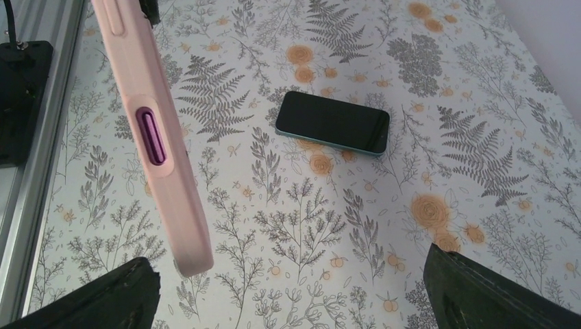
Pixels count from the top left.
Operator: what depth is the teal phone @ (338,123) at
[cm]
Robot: 39.0
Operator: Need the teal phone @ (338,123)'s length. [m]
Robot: 0.144
